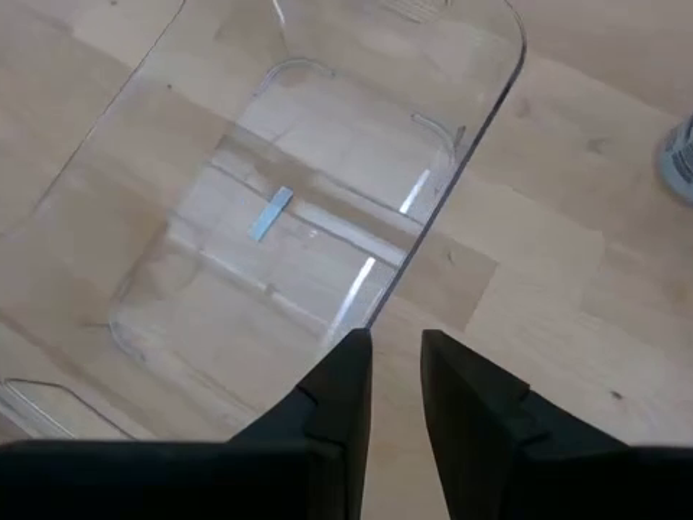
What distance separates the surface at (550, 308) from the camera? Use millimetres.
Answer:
276 millimetres
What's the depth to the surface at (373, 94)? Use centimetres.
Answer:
31.5 centimetres
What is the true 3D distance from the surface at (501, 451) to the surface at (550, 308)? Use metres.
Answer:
0.238 metres
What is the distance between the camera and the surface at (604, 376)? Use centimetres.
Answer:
26.6 centimetres
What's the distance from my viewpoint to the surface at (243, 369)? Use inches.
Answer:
11.2 inches
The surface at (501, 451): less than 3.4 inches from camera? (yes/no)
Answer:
Yes
